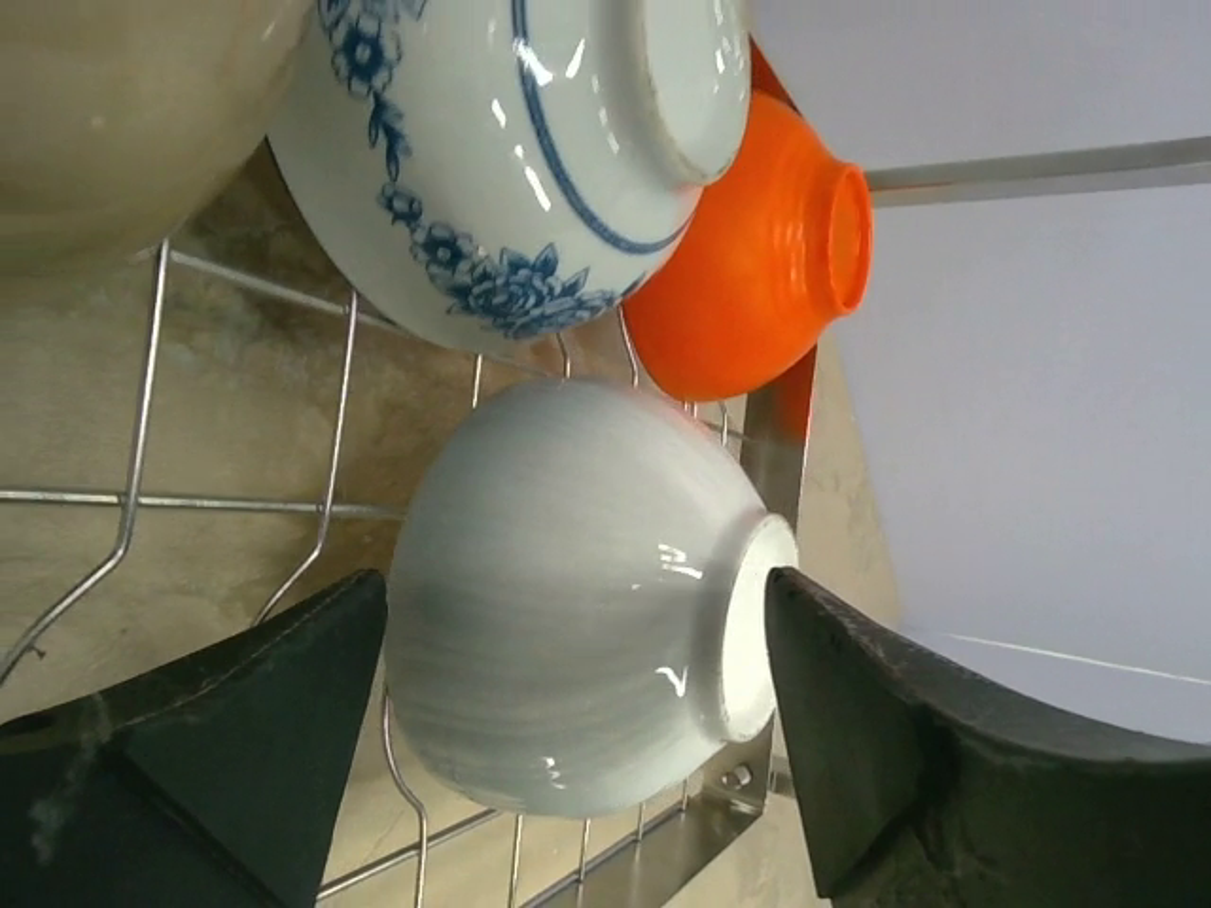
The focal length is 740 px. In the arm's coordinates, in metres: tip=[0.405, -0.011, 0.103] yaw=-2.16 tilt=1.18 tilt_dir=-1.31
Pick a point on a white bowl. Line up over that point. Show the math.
White bowl: pixel (570, 663)
Spot straight below the gripper: (570, 583)
Error right in the picture ≈ -0.002 m
Error up in the picture ≈ -0.016 m
Picture right, in the arm's axes = (cos(yaw), sin(yaw)) = (cos(-2.16), sin(-2.16)) = (-0.556, -0.831)
Picture up, in the arm's axes = (-sin(yaw), cos(yaw)) = (0.831, -0.556)
Move = error right · picture right + error up · picture up = -0.002 · (-0.556, -0.831) + (-0.016) · (0.831, -0.556) = (-0.012, 0.011) m
New position = tip + move = (0.405, -0.011) + (-0.012, 0.011) = (0.393, 0.000) m
Length of the move = √((-0.012)² + 0.011²) = 0.016 m
Already lined up (within 0.02 m)? 0.016 < 0.02, so yes
